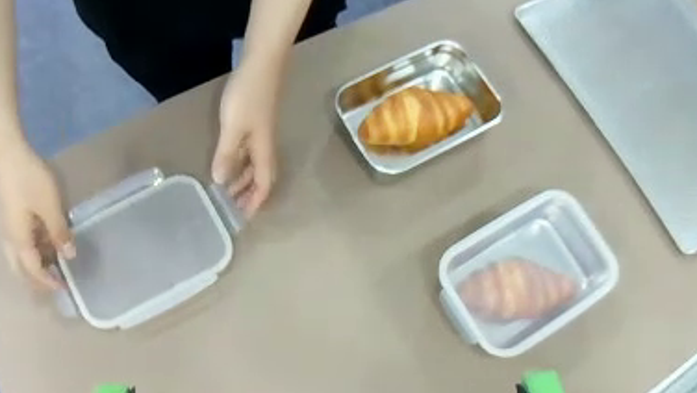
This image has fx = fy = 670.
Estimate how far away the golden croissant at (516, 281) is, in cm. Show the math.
True span ≈ 6.5 cm
Edges: (514, 260), (521, 317)
Span in pixels = √((521 − 514)² + (317 − 260)²) = 57 px
Distance from the camera = focal length × true span ÷ span in pixels = 670 × 6.5 ÷ 57 = 76.4 cm
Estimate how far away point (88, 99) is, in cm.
181.3
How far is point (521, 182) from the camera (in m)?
0.801
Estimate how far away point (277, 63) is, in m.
0.684
